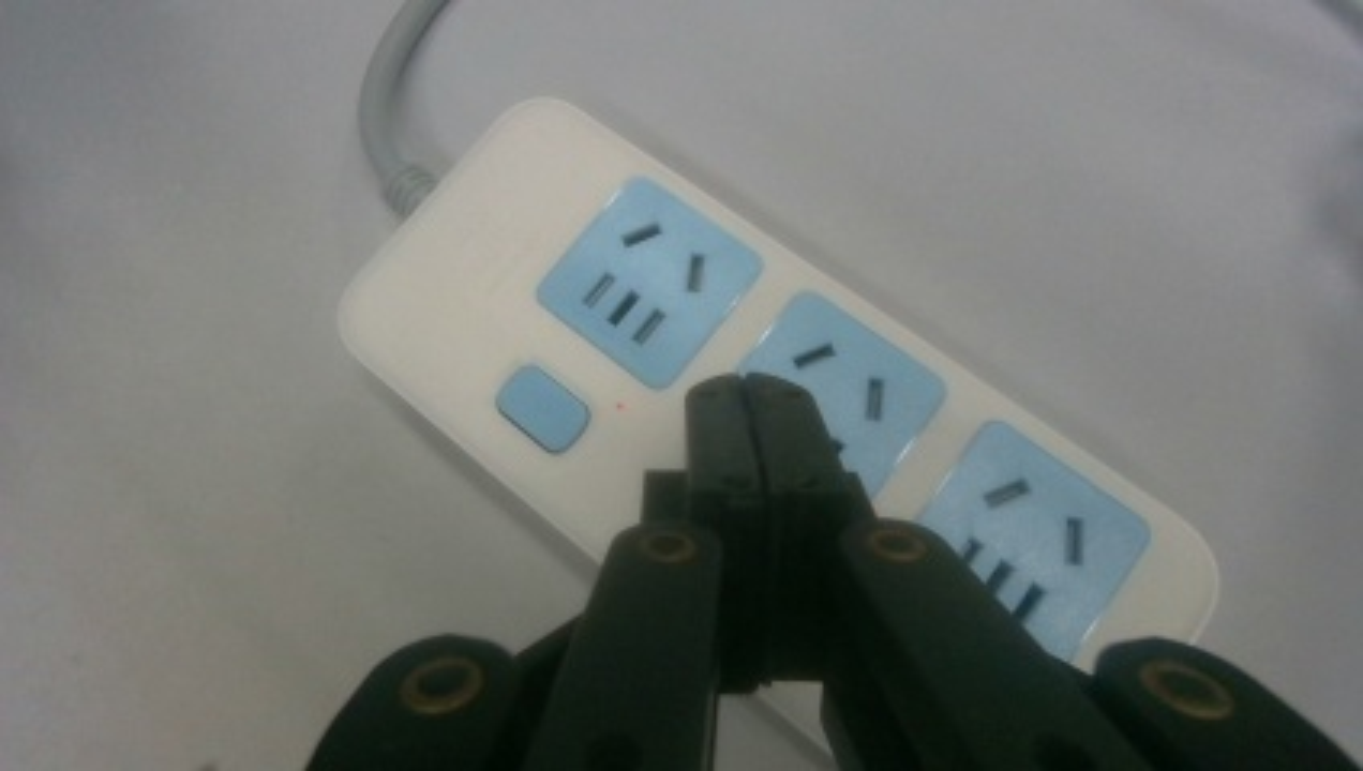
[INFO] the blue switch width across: 1 centimeter
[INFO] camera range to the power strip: 14 centimeters
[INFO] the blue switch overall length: 2 centimeters
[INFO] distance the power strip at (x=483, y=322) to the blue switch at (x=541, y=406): 2 centimeters
